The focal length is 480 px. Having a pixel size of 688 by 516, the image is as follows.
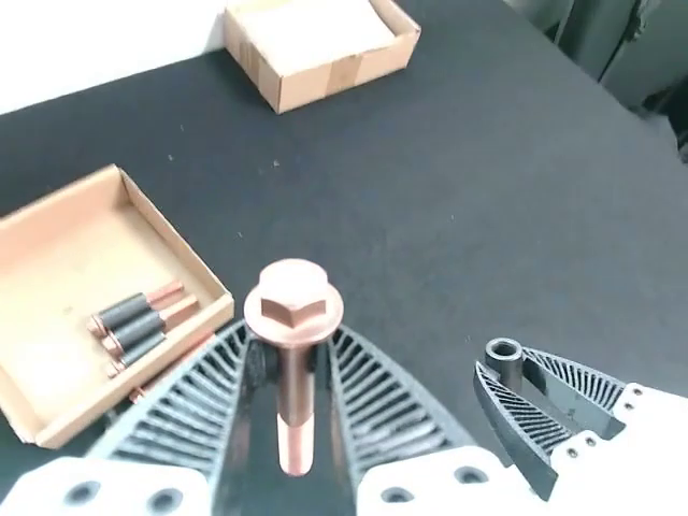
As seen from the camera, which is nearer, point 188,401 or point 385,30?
point 188,401

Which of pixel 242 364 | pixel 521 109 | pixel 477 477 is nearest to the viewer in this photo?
pixel 477 477

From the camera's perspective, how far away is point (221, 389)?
103mm

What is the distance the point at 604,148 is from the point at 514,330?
33.2cm

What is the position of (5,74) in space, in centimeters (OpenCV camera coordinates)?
(-38.5, -20.3, 54.7)

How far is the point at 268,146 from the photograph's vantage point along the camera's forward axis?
1.929 ft

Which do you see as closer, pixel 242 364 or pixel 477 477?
pixel 477 477

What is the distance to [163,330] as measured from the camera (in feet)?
1.42

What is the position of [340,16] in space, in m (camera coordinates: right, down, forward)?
(-0.008, -0.333, 0.681)

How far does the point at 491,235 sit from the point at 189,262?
31.6cm

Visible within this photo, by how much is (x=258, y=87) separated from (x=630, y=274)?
0.50m

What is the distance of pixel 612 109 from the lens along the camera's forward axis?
2.296ft

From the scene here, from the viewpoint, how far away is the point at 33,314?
1.405ft

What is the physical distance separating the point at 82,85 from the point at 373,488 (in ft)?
2.21

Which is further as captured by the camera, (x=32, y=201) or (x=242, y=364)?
(x=32, y=201)

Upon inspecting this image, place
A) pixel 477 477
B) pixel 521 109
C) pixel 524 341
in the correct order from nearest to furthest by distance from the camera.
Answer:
pixel 477 477, pixel 524 341, pixel 521 109

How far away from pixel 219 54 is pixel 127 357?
469 mm

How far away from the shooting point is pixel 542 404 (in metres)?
0.42

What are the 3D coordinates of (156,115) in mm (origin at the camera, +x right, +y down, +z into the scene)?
(-235, -173, 604)

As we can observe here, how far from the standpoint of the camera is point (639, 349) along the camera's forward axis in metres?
0.46

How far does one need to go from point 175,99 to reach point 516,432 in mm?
566

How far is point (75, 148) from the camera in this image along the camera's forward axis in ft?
1.83

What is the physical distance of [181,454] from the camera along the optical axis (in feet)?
0.28
